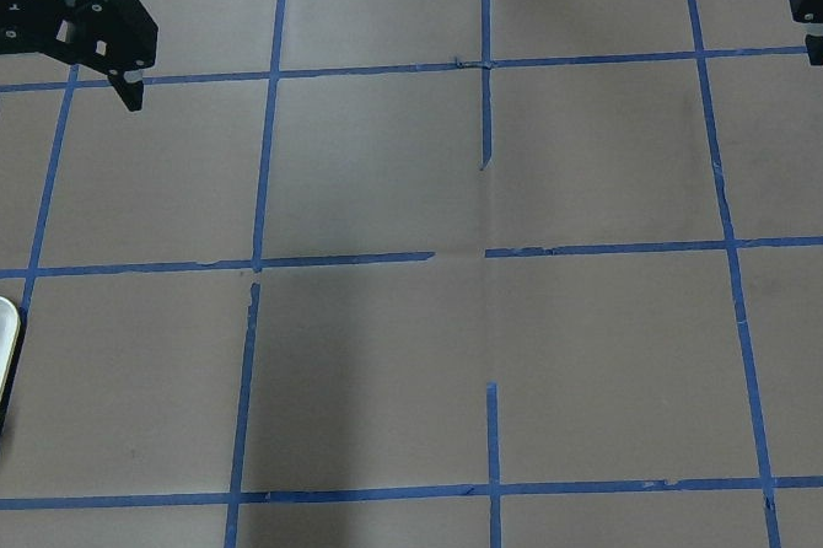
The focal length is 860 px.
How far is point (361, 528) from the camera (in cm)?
77.5
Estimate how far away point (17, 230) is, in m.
0.93
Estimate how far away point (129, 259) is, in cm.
90.6
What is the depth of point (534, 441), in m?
0.80
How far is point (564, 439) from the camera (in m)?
0.80
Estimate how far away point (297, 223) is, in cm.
90.7
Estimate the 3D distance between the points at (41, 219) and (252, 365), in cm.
30.4
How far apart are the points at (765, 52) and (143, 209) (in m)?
0.71
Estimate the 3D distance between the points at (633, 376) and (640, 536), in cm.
14.7
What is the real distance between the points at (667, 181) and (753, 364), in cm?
21.1
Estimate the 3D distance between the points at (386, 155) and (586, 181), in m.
0.22
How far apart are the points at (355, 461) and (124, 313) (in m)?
0.29
